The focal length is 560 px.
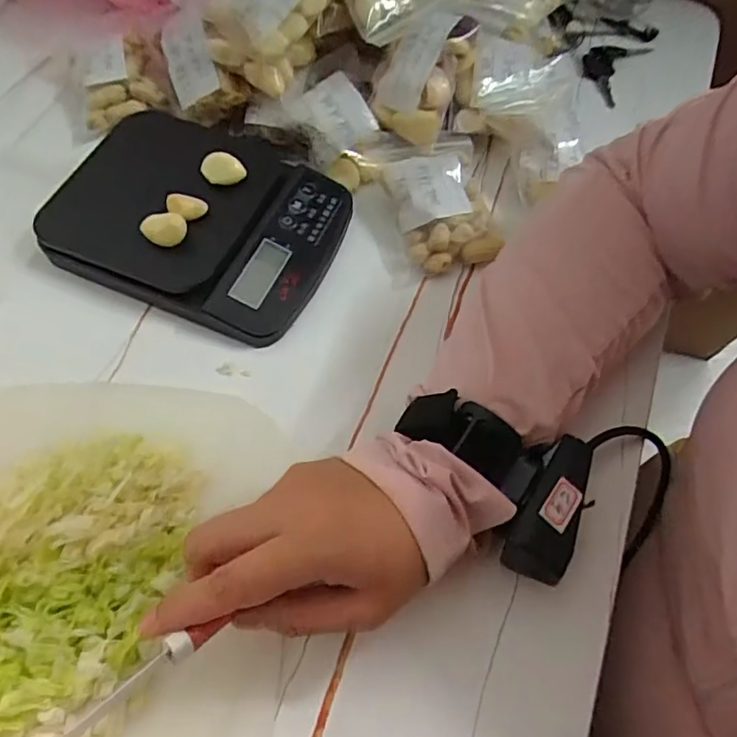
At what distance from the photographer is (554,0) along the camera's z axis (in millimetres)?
445

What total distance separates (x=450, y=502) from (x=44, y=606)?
19.2cm

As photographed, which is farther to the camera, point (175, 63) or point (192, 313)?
point (175, 63)

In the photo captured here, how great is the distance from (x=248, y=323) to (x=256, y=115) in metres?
0.17

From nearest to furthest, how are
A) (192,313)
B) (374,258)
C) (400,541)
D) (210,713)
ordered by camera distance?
1. (400,541)
2. (210,713)
3. (192,313)
4. (374,258)

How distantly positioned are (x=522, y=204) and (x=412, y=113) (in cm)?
10.2

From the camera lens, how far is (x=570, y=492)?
0.28 metres

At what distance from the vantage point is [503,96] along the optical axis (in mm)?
402

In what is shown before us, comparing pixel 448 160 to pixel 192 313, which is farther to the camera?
pixel 448 160

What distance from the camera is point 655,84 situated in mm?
486

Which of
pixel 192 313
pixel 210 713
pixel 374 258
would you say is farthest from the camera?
pixel 374 258

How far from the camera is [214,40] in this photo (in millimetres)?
391

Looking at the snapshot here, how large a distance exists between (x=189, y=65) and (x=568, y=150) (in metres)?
0.28

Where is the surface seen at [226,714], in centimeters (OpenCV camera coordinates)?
(-6.7, 16.4, 26.6)

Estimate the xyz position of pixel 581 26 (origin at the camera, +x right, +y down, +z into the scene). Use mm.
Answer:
(189, -303, 496)

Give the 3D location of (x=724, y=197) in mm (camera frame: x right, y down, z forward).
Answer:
(175, -84, 276)

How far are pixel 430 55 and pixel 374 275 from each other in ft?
0.51

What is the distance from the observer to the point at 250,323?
0.34 m

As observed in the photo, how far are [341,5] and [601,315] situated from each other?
281 mm

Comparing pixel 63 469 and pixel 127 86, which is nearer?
pixel 63 469

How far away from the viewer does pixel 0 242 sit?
1.283 feet

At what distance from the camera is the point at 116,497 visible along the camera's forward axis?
11.03 inches

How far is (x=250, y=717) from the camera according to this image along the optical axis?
0.27 m
